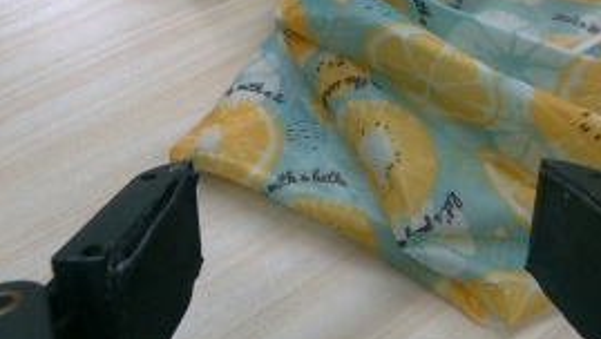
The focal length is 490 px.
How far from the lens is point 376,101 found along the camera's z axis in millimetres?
161

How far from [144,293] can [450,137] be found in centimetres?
11.0

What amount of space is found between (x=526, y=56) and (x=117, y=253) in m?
0.127

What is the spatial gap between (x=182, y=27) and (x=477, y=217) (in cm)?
16.1

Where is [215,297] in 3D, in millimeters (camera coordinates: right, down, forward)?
(-29, 44, 169)

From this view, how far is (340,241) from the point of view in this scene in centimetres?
17.8

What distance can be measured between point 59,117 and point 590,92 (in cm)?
19.9

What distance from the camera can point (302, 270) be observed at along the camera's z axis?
17.4 centimetres

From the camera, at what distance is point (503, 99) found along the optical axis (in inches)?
5.54

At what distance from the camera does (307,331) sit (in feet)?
0.537

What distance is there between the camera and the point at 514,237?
149mm

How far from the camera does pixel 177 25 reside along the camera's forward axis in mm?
232

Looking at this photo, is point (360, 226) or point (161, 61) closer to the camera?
point (360, 226)

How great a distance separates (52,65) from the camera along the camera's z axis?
0.720 ft

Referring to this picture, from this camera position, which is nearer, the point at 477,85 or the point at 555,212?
the point at 555,212

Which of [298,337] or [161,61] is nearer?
[298,337]

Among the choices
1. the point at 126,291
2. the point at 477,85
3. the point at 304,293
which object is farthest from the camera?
the point at 304,293

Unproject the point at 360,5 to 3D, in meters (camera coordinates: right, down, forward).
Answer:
(0.020, -0.055, 0.159)

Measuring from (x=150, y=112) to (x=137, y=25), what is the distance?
5.3 centimetres

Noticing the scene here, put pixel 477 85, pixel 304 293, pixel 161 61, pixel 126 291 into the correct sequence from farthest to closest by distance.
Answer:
pixel 161 61 > pixel 304 293 > pixel 477 85 > pixel 126 291

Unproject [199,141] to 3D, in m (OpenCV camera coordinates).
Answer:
(-0.036, -0.010, 0.178)

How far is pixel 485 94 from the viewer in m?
0.142
